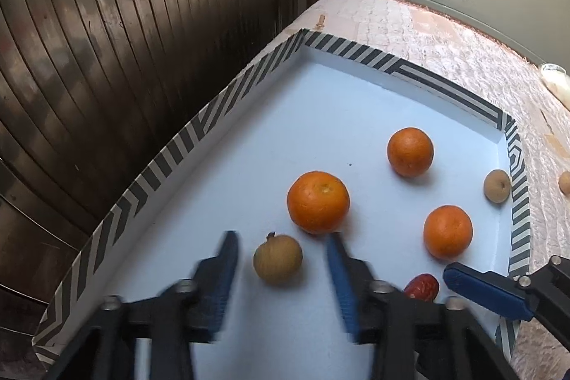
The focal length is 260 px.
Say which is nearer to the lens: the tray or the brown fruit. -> The brown fruit.
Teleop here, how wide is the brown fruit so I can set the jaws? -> 0.022 m.
